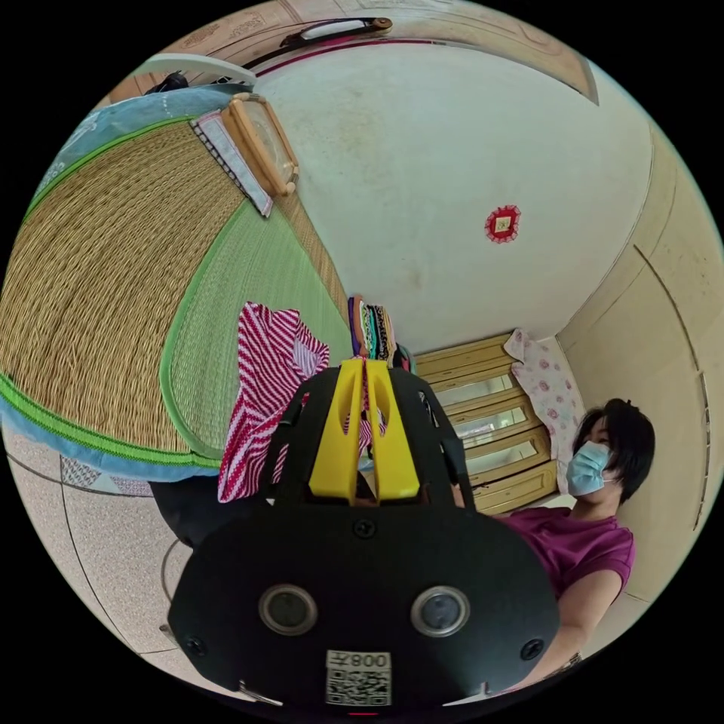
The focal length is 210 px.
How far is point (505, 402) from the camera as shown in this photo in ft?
8.178

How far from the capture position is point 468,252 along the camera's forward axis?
1474 millimetres

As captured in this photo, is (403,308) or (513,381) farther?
(513,381)

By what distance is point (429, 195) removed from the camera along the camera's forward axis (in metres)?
1.041

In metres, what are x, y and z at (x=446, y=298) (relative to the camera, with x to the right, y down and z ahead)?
(0.847, -0.715, 2.016)

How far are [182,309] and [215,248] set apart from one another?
0.198 m

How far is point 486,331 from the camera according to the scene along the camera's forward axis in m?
2.710

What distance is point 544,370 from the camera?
236.7cm

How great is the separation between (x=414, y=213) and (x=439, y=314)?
1293 mm

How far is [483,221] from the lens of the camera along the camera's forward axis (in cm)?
119.7

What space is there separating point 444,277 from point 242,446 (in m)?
1.963

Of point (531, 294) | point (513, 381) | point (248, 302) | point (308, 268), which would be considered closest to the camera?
point (248, 302)

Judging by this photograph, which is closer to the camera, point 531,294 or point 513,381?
point 531,294

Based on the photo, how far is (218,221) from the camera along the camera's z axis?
15.09 inches

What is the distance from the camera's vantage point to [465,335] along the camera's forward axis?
9.037ft

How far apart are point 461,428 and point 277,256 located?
278.4 cm

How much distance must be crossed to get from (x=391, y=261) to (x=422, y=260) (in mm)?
258

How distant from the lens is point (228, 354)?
0.391 meters

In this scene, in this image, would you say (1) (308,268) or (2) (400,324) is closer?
(1) (308,268)

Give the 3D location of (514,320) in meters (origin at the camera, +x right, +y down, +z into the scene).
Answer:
(2.130, -0.663, 2.501)

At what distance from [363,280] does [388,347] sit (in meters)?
0.615

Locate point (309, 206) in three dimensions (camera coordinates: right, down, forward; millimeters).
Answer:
(-328, -978, 1040)

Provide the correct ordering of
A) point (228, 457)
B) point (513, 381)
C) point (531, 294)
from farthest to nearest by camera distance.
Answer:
point (513, 381)
point (531, 294)
point (228, 457)
